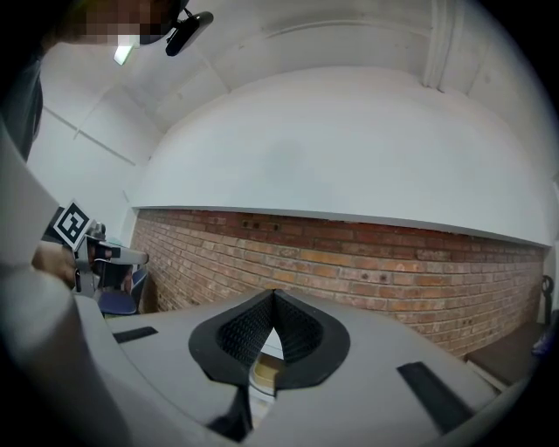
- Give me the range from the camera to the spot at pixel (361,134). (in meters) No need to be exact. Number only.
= 0.54
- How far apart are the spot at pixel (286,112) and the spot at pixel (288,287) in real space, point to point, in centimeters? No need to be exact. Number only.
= 110
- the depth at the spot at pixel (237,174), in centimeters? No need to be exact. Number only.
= 72
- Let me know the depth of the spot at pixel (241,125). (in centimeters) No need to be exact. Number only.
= 89
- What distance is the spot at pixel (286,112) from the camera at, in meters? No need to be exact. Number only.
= 0.76
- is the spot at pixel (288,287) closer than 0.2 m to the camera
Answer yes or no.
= no
